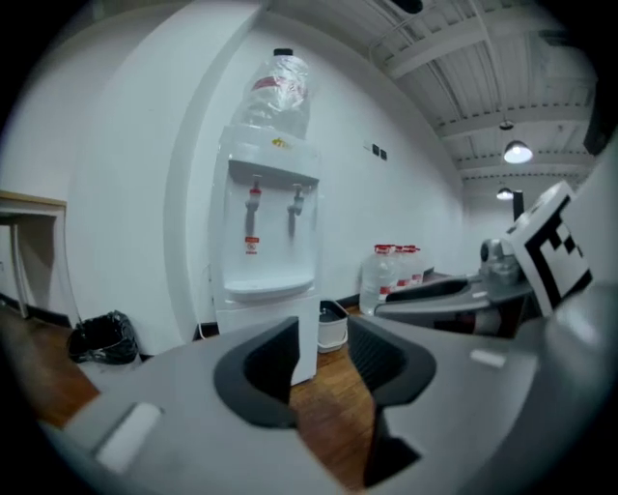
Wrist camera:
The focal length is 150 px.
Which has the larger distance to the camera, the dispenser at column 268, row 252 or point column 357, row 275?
point column 357, row 275
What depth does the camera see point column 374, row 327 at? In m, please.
0.082 m
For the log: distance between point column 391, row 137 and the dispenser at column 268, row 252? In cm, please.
173.0 cm
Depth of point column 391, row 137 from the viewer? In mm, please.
1218 mm
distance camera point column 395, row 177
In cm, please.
126.0 cm
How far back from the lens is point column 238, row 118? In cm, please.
33.0 cm
